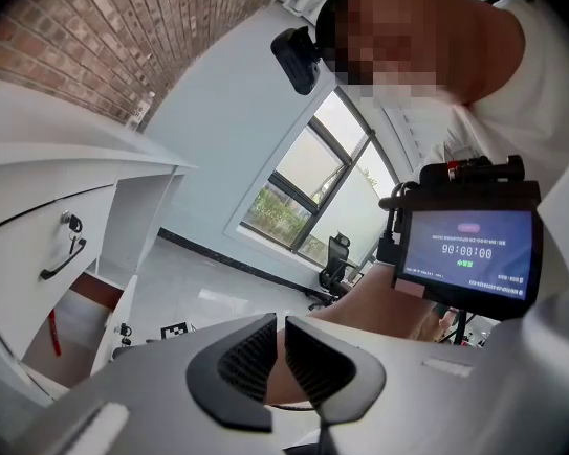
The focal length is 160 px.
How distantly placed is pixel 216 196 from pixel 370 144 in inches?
96.51

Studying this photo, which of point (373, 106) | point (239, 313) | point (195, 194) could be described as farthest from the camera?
point (373, 106)

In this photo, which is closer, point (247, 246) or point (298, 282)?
point (247, 246)

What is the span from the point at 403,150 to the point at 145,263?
3.573m

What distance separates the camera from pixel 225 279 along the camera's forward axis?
140.1 centimetres

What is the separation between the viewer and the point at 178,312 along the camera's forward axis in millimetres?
757

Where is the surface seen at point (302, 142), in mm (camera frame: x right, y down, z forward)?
(228, -1083, 1894)

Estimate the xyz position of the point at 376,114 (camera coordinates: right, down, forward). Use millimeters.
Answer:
(1296, -1619, 1820)

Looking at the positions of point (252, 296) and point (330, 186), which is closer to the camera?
point (252, 296)

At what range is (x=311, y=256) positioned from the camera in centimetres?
251.5

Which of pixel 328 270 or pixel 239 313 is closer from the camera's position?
pixel 239 313

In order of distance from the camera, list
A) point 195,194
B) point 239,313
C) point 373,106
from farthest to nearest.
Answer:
point 373,106 → point 195,194 → point 239,313

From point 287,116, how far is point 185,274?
1.717 metres

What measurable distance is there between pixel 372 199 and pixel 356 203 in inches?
16.56

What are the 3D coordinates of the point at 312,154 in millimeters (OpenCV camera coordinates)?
(375, -977, 2000)

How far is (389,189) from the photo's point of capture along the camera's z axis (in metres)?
2.791

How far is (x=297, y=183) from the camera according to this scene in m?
2.052

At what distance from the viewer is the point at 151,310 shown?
637 millimetres

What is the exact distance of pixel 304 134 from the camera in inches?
73.49

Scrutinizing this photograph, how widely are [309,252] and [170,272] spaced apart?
1.944m

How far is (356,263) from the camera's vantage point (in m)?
3.093

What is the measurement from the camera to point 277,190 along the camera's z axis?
195.5 cm

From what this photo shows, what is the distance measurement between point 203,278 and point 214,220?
57.1 cm
